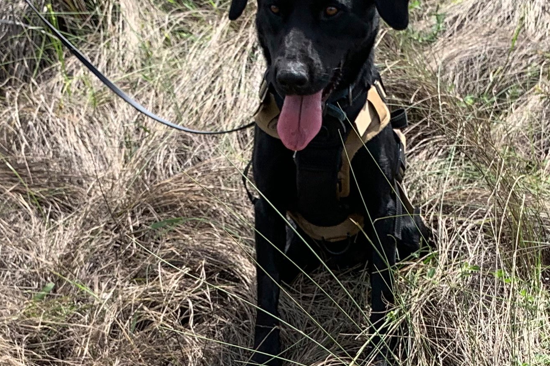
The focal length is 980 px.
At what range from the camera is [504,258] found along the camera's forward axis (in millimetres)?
2656

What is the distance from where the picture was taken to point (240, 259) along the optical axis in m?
2.85

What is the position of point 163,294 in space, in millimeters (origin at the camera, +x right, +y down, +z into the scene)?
(-318, 320, 2772)

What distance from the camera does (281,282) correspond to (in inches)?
104

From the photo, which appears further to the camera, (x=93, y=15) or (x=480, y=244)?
(x=93, y=15)

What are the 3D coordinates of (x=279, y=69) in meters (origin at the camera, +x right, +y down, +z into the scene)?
(0.01, -0.25, 2.25)

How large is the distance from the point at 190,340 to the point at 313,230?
0.45 meters

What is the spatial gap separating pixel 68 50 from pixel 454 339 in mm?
1918

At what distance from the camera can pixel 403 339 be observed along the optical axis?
2.46 meters

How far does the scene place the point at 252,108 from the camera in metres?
3.43

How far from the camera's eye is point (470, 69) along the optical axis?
3573 millimetres

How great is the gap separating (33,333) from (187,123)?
3.40 ft

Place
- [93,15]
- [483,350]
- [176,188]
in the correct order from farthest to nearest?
[93,15], [176,188], [483,350]

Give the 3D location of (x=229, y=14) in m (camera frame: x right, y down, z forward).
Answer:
(-0.12, -0.44, 2.63)

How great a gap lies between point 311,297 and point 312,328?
12 centimetres

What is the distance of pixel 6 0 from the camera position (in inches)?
149

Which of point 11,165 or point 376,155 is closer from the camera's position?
point 376,155

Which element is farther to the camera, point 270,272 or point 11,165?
point 11,165

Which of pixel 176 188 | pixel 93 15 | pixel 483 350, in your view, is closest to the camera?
pixel 483 350

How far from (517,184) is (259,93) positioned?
80cm

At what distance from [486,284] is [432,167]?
567 millimetres

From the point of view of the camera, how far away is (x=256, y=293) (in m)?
2.70

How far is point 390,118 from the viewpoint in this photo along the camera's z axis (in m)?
2.57
